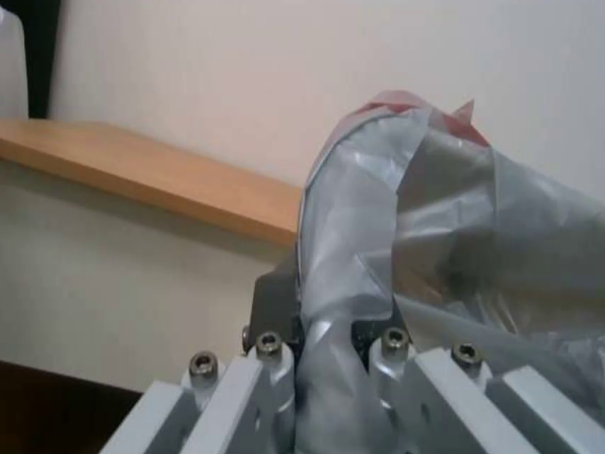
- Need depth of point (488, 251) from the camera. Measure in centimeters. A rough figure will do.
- 13 centimeters
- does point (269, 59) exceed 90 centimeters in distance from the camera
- No
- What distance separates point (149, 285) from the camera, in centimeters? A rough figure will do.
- 32 centimeters
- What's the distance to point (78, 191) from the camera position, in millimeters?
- 299 millimeters
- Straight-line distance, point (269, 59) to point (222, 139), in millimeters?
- 131 millimeters
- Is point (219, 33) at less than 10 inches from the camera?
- No
